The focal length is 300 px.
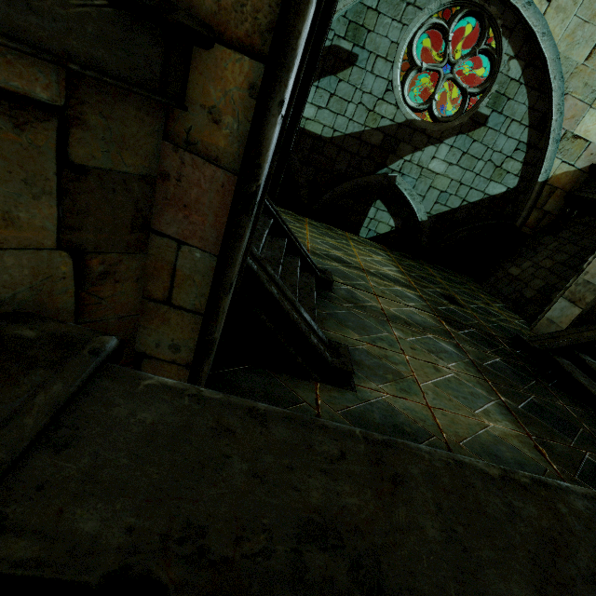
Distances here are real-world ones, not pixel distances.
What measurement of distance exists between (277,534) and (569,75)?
40.4 feet

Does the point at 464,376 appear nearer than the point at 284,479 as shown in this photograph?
No

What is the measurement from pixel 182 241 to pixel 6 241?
0.67m

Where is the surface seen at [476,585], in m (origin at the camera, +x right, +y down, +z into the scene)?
(0.64, 1.04, 1.08)

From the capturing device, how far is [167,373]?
1987mm

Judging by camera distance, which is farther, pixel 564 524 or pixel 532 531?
pixel 564 524

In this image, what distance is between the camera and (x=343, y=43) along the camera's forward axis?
7867mm

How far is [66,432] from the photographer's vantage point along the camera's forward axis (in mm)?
1035

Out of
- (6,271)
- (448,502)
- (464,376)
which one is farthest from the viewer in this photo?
(464,376)

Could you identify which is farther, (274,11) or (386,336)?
(386,336)

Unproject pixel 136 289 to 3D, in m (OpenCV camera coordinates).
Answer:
(-0.90, -0.05, 1.67)

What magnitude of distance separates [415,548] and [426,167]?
33.4ft

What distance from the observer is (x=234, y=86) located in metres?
1.24

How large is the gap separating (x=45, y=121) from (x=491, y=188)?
37.4 ft

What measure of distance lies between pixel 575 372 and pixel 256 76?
24.0 feet

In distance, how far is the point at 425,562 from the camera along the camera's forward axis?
1.08 m

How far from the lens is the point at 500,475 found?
1585 millimetres

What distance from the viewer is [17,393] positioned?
103 cm

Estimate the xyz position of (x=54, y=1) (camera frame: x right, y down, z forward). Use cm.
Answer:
(-73, -89, 90)

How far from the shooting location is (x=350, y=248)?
27.7ft

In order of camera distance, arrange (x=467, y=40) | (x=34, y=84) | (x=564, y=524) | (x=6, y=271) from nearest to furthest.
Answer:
(x=34, y=84)
(x=6, y=271)
(x=564, y=524)
(x=467, y=40)

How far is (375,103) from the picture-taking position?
849cm

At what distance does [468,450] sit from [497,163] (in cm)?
944
